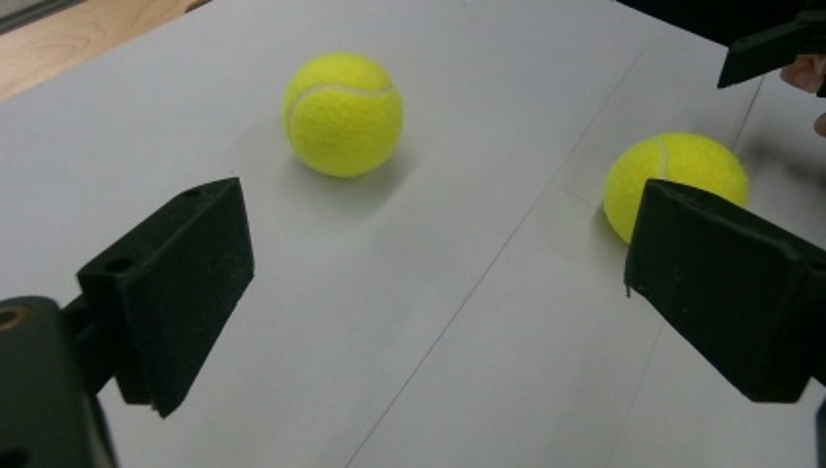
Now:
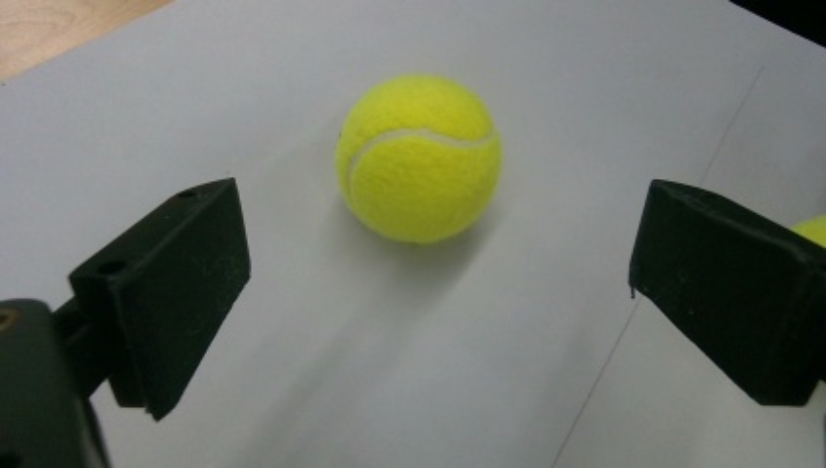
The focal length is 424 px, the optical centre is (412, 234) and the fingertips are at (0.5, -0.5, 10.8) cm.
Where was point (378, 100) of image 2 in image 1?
[306, 68]
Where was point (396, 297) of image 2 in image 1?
[339, 226]
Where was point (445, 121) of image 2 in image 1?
[350, 78]
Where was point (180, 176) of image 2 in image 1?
[168, 156]
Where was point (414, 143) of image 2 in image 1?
[328, 92]
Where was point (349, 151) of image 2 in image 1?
[288, 105]
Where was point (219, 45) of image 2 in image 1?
[201, 52]
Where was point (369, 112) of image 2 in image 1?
[299, 76]
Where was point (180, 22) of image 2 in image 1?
[171, 37]
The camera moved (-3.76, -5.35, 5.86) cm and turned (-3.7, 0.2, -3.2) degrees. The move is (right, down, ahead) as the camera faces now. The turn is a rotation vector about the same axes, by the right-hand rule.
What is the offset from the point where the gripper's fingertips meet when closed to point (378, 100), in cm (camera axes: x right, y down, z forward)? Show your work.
Match in image 1: (306, 68)
Lens distortion: small
Without the rotation = (306, 68) rotated by (3.7, -0.2, 3.2) degrees = (312, 29)
Parallax in y = 29 − 100 = -71 px
Pixels from centre = 29 − 234 = -205 px
Depth = (focal length × move down − pixels from centre × move ahead) ÷ parallax = (424 × (-5.35) − (-205) × 5.86) ÷ (-71) = (-2268.4 − (-1201.3)) ÷ (-71) = -1067.1 ÷ (-71) = 15.0 cm
Right of the camera = (x − centre x) × depth ÷ focal length = (378 − 412) × 15.0 ÷ 424 = -1.2 cm
Down from the camera = (y − centre y) × depth ÷ focal length = (100 − 234) × 15.0 ÷ 424 = -4.7 cm
From the fingertips = (right, down, depth) − fingertips = (-1.2, -4.7, 15.0) − (0.5, -0.5, 10.8) = (-1.7, -4.2, 4.2) cm
If I closed now, would that point be between the fingertips? no
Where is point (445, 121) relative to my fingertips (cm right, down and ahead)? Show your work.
Match in image 1: (350, 78)
Lens distortion: small
Without the rotation = (350, 78) rotated by (3.7, -0.2, 3.2) degrees = (357, 43)
Parallax in x = 357 − 445 = -88 px
Pixels from centre = 357 − 412 = -55 px
Depth = (focal length × move right − pixels from centre × move ahead) ÷ parallax = (424 × (-3.76) − (-55) × 5.86) ÷ (-88) = (-1594.24 − (-322.3)) ÷ (-88) = -1271.94 ÷ (-88) = 14.5 cm
Right of the camera = (x − centre x) × depth ÷ focal length = (445 − 412) × 14.5 ÷ 424 = 1.1 cm
Down from the camera = (y − centre y) × depth ÷ focal length = (121 − 234) × 14.5 ÷ 424 = -3.9 cm
From the fingertips = (right, down, depth) − fingertips = (1.1, -3.9, 14.5) − (0.5, -0.5, 10.8) = (0.6, -3.4, 3.7) cm
If I closed now, would that point be between the fingertips? no
